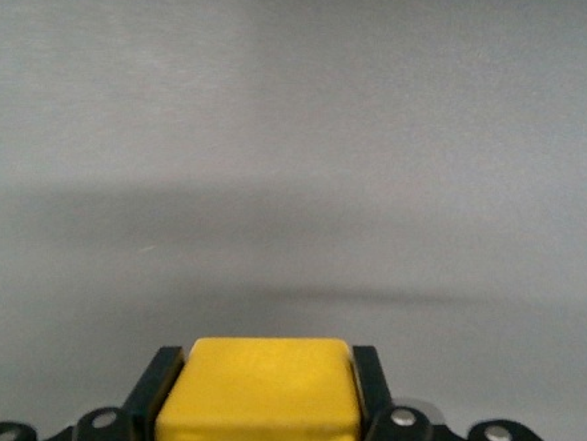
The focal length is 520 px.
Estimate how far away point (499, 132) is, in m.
0.244
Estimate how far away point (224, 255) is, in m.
0.266
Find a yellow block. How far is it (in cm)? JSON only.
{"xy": [257, 423], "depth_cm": 12.3}
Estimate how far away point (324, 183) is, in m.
0.255
